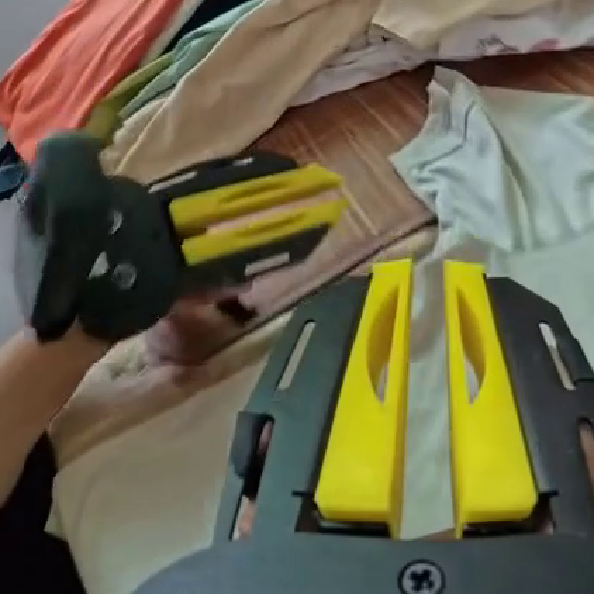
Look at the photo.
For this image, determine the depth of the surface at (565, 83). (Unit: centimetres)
Roughly 28.3 centimeters.
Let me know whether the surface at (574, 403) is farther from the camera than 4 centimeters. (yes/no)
yes
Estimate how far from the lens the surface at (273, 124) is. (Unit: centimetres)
I'd estimate 40.3 centimeters.
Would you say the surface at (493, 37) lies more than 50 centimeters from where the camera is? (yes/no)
no
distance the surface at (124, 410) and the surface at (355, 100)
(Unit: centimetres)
The distance is about 35.6 centimeters.
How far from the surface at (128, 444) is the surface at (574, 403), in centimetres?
Close to 31.6 centimeters.
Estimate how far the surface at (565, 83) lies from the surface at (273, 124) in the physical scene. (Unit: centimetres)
Around 30.6 centimeters, point to point.
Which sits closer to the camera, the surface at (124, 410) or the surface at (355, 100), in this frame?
The surface at (124, 410), by the look of it.
